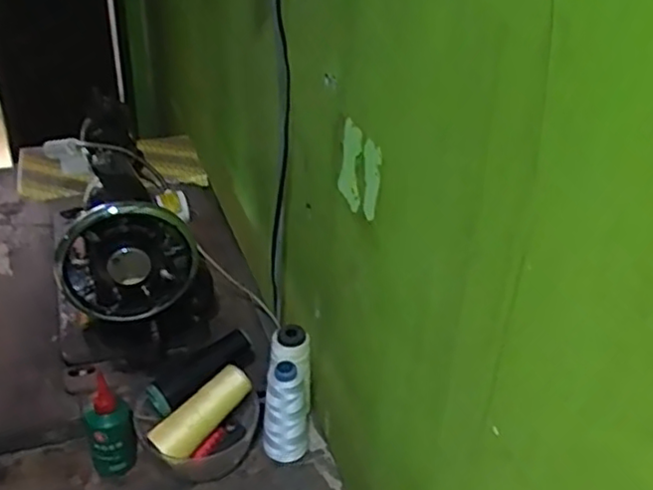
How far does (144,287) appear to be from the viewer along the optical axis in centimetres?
71.7

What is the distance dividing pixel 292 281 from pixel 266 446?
0.836 ft

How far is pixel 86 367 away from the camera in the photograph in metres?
0.778

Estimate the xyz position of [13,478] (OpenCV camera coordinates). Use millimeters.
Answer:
(-304, 227, 666)

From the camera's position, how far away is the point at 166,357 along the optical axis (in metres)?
0.812

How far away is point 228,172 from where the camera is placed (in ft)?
4.143

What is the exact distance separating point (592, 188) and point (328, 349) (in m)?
0.558

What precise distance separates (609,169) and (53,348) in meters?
0.672

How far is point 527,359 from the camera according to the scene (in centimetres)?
43.0

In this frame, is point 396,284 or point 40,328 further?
point 40,328

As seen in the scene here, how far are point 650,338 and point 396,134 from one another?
0.930 ft

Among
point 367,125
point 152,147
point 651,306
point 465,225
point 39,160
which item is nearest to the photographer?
point 651,306

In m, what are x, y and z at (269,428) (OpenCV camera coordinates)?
(-0.059, 0.188, 0.701)

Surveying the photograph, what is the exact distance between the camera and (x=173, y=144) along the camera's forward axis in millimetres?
1277

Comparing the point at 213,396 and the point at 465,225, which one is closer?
the point at 465,225

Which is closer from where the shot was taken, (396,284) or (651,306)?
(651,306)

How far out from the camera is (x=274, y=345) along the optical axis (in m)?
0.703

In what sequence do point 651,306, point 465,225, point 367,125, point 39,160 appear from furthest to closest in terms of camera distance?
point 39,160 > point 367,125 > point 465,225 > point 651,306

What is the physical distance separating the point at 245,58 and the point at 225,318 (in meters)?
0.396

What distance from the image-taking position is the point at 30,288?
2.848ft

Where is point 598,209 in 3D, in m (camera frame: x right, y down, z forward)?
(0.136, -0.018, 0.342)

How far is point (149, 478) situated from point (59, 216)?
49.8cm

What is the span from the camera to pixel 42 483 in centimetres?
66.3
